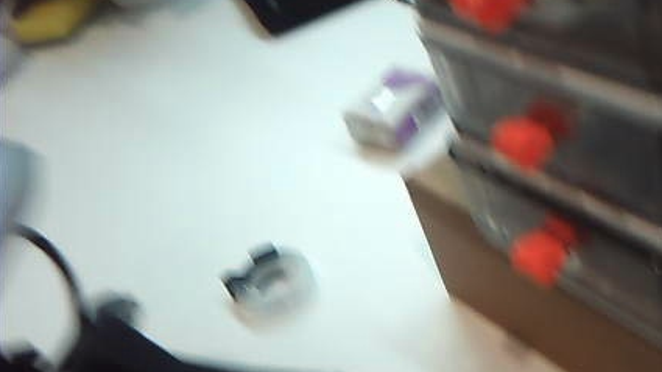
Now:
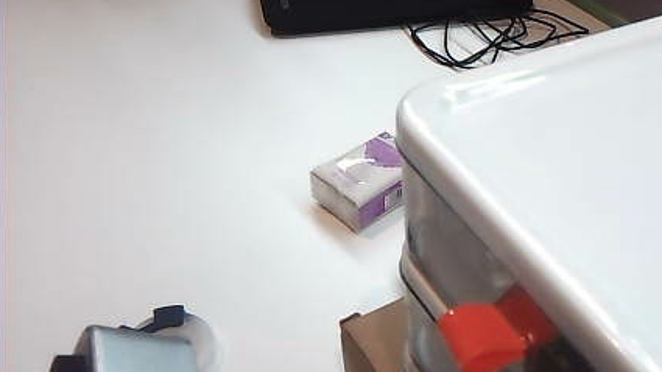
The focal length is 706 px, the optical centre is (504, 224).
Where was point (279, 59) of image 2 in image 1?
[286, 53]
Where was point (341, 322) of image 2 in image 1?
[406, 182]
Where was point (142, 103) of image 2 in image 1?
[183, 122]
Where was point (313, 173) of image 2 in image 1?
[347, 118]
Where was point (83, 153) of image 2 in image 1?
[148, 173]
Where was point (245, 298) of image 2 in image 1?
[323, 229]
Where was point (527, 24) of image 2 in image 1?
out of view
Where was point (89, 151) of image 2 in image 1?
[153, 170]
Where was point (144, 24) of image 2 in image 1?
[161, 65]
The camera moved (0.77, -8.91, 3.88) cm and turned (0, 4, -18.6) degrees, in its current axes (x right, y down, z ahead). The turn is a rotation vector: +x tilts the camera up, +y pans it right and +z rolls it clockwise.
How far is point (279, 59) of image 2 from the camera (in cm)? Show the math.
Match in image 1: (286, 53)
Lens distortion: small
Corrected for the turn = (286, 53) rotated by (0, -4, 18.6) degrees = (300, -21)
Disparity in y = -21 - 59 = -80 px
Pixels from centre = -21 - 224 = -245 px
Depth = (focal length × move down - pixels from centre × move ahead) / disparity = (706 × (-8.91) - (-245) × 3.88) / (-80) = (-6290.46 - (-950.6)) / (-80) = -5339.86 / (-80) = 66.7 cm
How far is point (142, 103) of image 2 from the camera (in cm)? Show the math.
Match in image 1: (183, 122)
Lens distortion: small
Corrected for the turn = (183, 122) rotated by (0, -4, 18.6) degrees = (174, 10)
Disparity in y = 10 - 103 = -93 px
Pixels from centre = 10 - 224 = -214 px
Depth = (focal length × move down - pixels from centre × move ahead) / disparity = (706 × (-8.91) - (-214) × 3.88) / (-93) = (-6290.46 - (-830.32)) / (-93) = -5460.14 / (-93) = 58.7 cm
